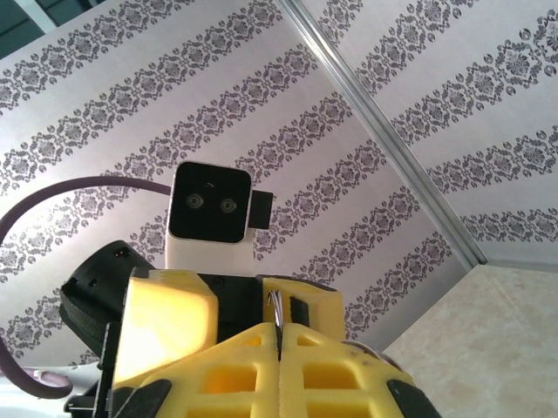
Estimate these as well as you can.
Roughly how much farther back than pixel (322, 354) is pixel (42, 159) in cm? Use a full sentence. From the viewpoint, pixel (42, 159) is farther than pixel (322, 354) by approximately 60.5 centimeters.
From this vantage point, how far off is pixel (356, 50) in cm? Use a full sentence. Seen from the camera, pixel (356, 50) lies at a depth of 71.2 centimeters.
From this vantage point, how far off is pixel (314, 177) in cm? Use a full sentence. From where the picture was taken, pixel (314, 177) is about 76.6 centimeters away.
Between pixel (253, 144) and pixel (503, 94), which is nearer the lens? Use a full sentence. In this photo, of pixel (503, 94) and pixel (253, 144), the one closer to the camera is pixel (503, 94).
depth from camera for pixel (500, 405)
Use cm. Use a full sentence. Pixel (500, 405) is at a depth of 43.9 centimeters.
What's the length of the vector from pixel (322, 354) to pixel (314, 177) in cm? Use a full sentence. Pixel (314, 177) lies at a distance from pixel (322, 354) of about 70.5 centimeters.
